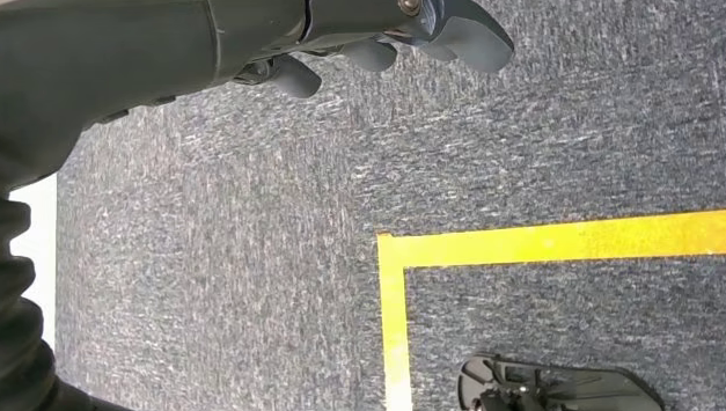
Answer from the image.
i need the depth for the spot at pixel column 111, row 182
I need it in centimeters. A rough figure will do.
Around 124 centimeters.
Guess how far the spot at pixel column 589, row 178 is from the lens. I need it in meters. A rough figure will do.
Approximately 0.58 meters.
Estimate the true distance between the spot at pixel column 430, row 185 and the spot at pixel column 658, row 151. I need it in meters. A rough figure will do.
It's about 0.29 meters.
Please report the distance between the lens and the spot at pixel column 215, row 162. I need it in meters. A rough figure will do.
Approximately 1.00 meters.
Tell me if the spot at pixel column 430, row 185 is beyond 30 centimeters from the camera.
Yes
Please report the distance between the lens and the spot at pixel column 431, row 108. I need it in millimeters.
The spot at pixel column 431, row 108 sits about 710 millimeters away.
